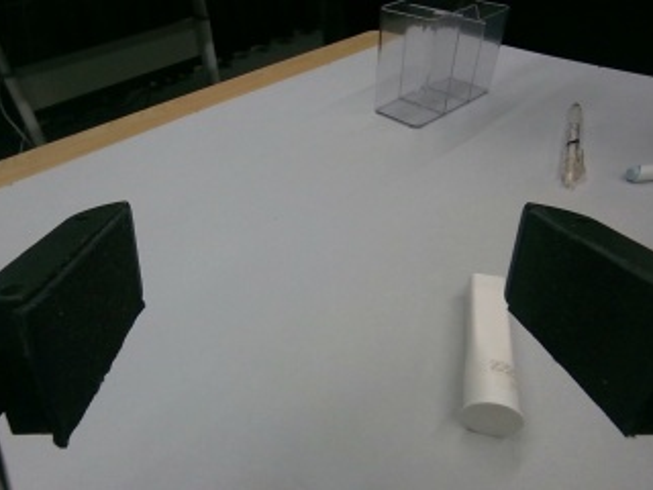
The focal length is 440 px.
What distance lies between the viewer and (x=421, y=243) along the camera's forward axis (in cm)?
31.9

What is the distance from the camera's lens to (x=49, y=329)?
0.210 ft

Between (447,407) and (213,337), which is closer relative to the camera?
(447,407)

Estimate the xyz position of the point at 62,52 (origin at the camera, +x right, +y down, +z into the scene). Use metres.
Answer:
(-1.038, -0.759, 1.653)

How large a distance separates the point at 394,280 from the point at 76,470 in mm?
205

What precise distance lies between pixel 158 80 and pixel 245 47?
599 millimetres

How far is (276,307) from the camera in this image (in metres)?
0.278

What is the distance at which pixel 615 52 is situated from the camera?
0.759 meters

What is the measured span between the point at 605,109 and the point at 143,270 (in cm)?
46.4

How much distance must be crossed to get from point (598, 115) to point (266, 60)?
2.292 metres

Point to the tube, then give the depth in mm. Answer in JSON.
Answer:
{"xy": [492, 354], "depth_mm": 223}

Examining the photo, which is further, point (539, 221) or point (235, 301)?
point (235, 301)

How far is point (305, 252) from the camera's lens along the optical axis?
0.315 m

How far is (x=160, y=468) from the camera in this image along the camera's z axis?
0.203 metres

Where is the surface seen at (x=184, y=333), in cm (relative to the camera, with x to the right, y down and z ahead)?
(-8.6, 5.4, 26.2)

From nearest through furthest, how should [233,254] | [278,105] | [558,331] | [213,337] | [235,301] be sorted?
1. [558,331]
2. [213,337]
3. [235,301]
4. [233,254]
5. [278,105]

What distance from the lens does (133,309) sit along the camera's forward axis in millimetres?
91

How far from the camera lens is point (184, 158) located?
41.8 centimetres
